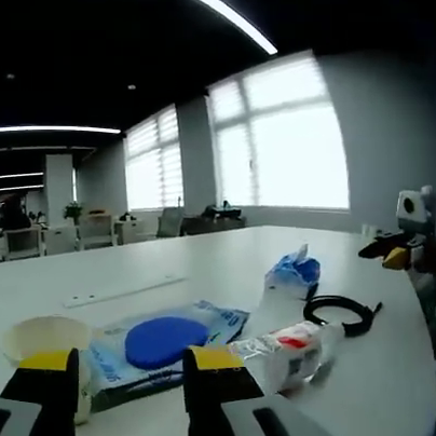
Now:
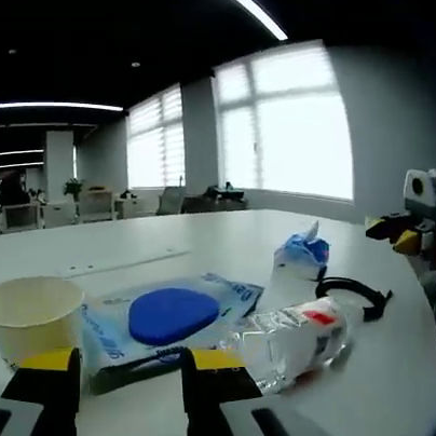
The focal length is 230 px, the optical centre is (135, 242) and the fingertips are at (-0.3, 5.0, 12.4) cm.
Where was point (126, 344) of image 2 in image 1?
[123, 369]
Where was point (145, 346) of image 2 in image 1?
[139, 370]
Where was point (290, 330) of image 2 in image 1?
[265, 356]
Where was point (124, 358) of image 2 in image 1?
[121, 381]
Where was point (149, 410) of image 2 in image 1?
[145, 427]
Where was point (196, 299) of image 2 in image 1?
[188, 326]
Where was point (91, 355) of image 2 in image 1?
[92, 379]
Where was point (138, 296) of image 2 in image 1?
[134, 325]
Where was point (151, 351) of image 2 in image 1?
[144, 374]
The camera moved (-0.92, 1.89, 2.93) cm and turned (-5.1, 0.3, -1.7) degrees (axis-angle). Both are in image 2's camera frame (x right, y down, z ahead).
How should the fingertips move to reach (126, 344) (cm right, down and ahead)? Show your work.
Match in image 1: (123, 369)
Lens distortion: too large to triangulate
Estimated depth ≈ 19.0 cm
Right of the camera ≈ -0.8 cm
Down from the camera ≈ 9.0 cm
Offset = (right, down, depth) - fingertips = (-0.8, 9.0, 19.0) - (-0.3, 5.0, 12.4) = (-0.5, 4.0, 6.6) cm
If I closed now, would that point be between the fingertips? no
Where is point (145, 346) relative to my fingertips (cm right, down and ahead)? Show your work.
Match in image 1: (139, 370)
Lens distortion: significant, but it mostly cancels in the depth
With the camera's turn undone = (139, 370) rotated by (5.1, -0.3, 1.7) degrees = (134, 344)
Disparity in x = 134 - 145 = -11 px
Pixels from centre = 134 - 135 = -1 px
Depth = (focal length · move right - pixels from centre · move ahead) / disparity = (230 · (-0.92) - (-1) · 2.93) / (-11) = (-211.6 - (-2.93)) / (-11) = -208.67 / (-11) = 19.0 cm
Right of the camera ≈ 0.8 cm
Down from the camera ≈ 9.3 cm
Offset = (right, down, depth) - fingertips = (0.8, 9.3, 19.0) - (-0.3, 5.0, 12.4) = (1.1, 4.3, 6.6) cm
If I closed now, would that point be between the fingertips? no
